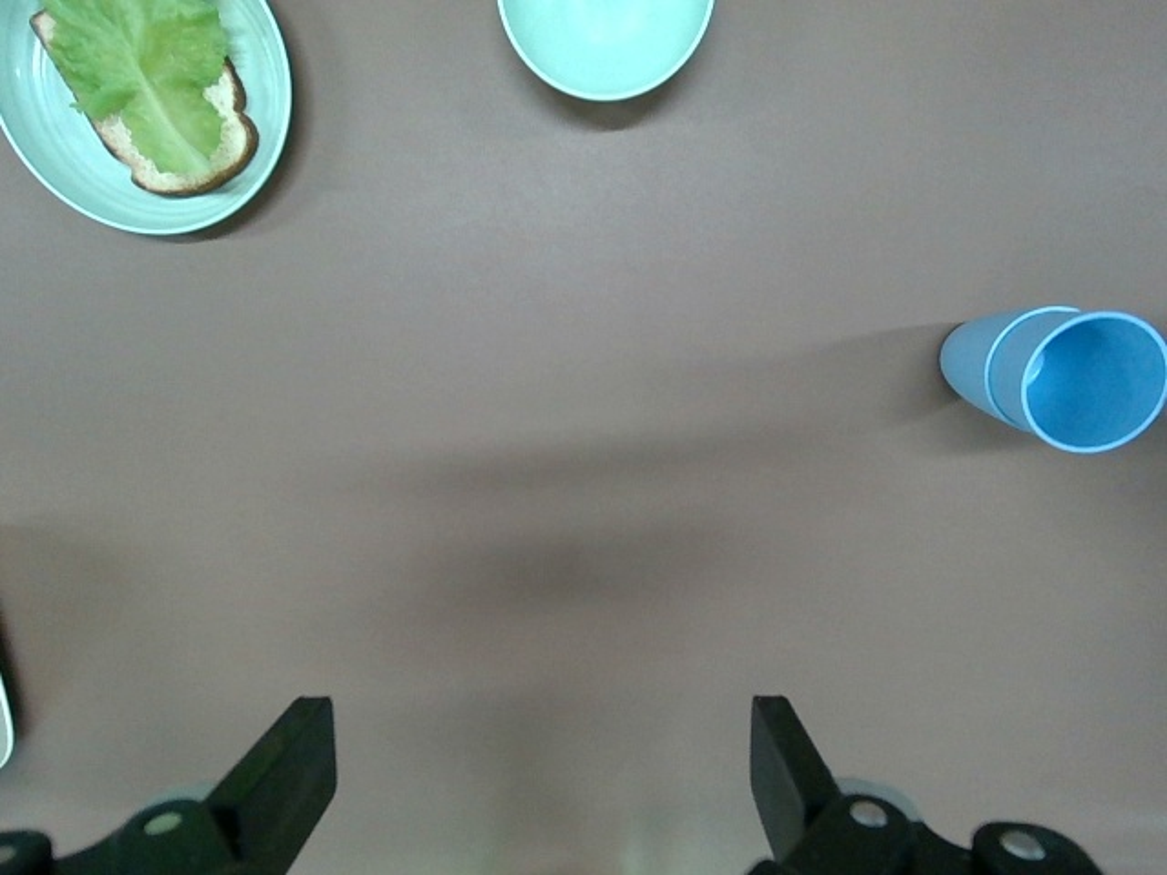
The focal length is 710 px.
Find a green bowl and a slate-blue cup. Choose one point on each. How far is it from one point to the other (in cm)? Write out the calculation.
Green bowl: pixel (606, 41), depth ≈ 46.6 cm
Slate-blue cup: pixel (976, 361), depth ≈ 46.8 cm
Gap across the image ≈ 32.6 cm
Depth gap = 46.8 - 46.6 = 0.2 cm
Total distance = √(gap across the image² + depth gap²) = √(32.6² + 0.2²) = 32.6 cm
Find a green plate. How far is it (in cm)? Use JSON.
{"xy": [270, 82], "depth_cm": 47.4}
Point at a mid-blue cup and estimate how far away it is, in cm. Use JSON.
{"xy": [1093, 381], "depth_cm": 45.1}
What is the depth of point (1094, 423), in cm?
43.5
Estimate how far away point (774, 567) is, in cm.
56.1
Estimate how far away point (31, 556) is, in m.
0.554
